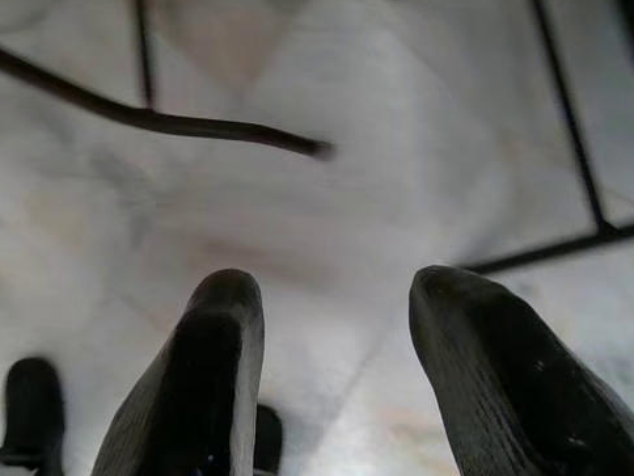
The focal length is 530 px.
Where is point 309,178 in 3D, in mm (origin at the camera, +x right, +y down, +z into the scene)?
(-11, -78, 716)

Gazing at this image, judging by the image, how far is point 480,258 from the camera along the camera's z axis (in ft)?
2.293

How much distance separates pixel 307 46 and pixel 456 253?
39.3 cm

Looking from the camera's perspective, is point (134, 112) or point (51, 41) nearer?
point (134, 112)

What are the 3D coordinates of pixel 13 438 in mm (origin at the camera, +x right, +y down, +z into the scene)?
(-352, 233, 583)

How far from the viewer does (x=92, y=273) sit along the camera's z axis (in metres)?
0.666

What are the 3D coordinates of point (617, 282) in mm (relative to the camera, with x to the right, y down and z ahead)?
(386, 58, 704)

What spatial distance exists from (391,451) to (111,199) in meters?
0.481

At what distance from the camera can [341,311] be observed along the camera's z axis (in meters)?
0.669

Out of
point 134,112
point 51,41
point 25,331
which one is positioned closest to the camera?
point 134,112

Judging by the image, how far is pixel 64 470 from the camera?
0.618m

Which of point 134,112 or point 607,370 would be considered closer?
point 134,112

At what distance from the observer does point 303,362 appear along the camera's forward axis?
2.151 feet

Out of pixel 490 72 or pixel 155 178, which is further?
pixel 490 72

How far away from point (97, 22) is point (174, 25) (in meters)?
0.124

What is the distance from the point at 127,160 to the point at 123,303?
0.199 metres

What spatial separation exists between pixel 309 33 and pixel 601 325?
1.924 feet

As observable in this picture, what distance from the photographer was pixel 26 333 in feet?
2.122

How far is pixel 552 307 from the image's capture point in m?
0.693

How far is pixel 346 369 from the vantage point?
656 mm

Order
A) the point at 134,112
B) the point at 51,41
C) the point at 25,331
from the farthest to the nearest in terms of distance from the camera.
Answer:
1. the point at 51,41
2. the point at 25,331
3. the point at 134,112

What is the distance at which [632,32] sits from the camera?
1.048 feet

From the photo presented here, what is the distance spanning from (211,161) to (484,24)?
1.588ft
